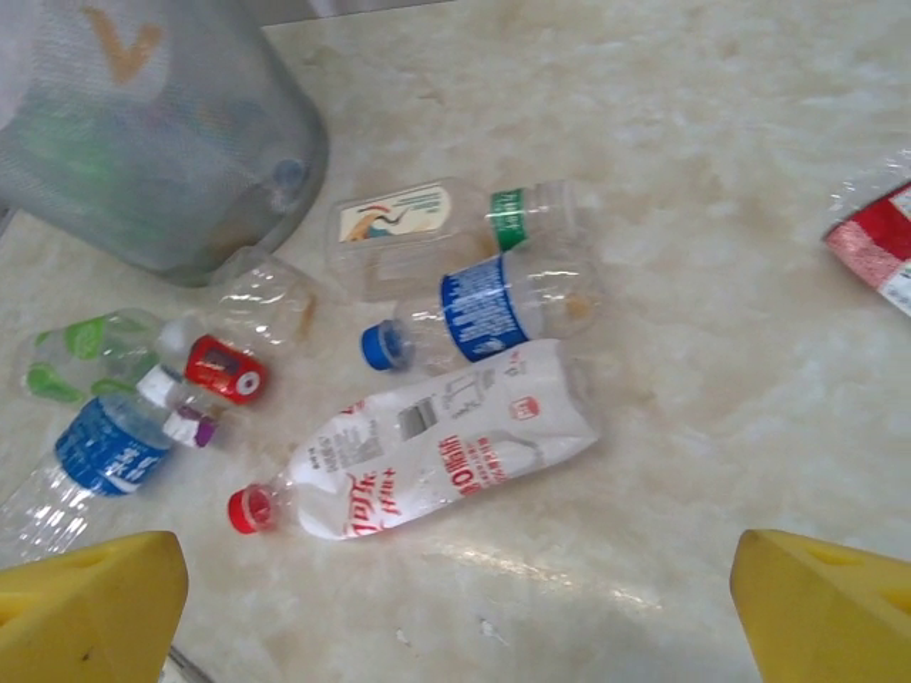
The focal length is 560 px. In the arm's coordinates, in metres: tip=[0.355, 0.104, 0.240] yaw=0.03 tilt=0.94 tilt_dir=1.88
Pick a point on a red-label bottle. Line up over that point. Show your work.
Red-label bottle: at (443, 461)
Going straight down, the gripper lands at: (613, 591)
Gap right in the picture: about -0.078 m
Gap up in the picture: about 0.066 m
Picture right, in the arm's axes = (cos(yaw), sin(yaw)) = (cos(0.03), sin(0.03)) = (1.000, 0.030)
Picture up, in the arm's axes = (-sin(yaw), cos(yaw)) = (-0.030, 1.000)
Move = gap right * picture right + gap up * picture up = -0.078 * (1.000, 0.030) + 0.066 * (-0.030, 1.000) = (-0.080, 0.064) m
New position = tip + move = (0.355, 0.104) + (-0.080, 0.064) = (0.275, 0.168) m
Distance to move = sqrt((-0.080)^2 + 0.064^2) = 0.102 m
Lined up before the move (within 0.02 m)? 0.102 >= 0.02, so no
